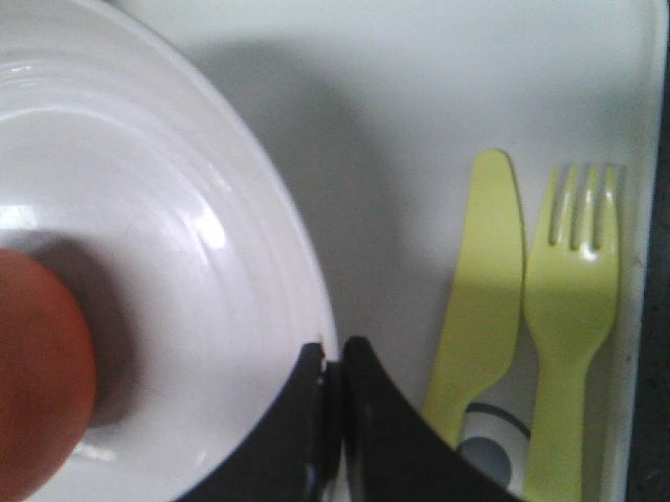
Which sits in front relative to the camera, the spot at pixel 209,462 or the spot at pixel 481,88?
spot at pixel 209,462

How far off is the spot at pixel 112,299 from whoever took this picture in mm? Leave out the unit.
147

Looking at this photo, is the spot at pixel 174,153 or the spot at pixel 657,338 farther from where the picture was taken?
spot at pixel 657,338

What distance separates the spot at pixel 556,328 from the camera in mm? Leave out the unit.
152

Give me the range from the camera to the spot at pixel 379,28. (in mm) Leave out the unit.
198

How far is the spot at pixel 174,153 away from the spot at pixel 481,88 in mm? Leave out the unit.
109

